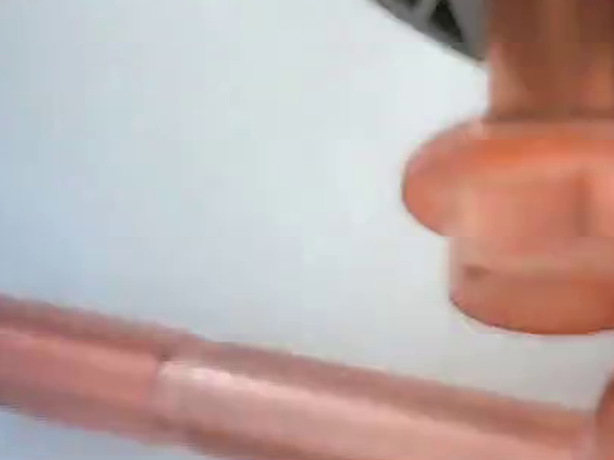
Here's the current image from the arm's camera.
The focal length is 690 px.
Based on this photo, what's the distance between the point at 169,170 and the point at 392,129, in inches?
Around 1.7 inches
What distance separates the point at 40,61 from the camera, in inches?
Around 4.7 inches
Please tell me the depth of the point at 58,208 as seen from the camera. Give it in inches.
Around 5.2 inches
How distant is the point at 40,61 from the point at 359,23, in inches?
Around 2.2 inches
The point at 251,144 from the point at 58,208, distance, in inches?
Around 1.5 inches
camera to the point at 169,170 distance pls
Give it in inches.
Around 5.1 inches
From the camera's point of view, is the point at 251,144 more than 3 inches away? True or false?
True
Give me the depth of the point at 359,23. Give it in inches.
Around 4.7 inches
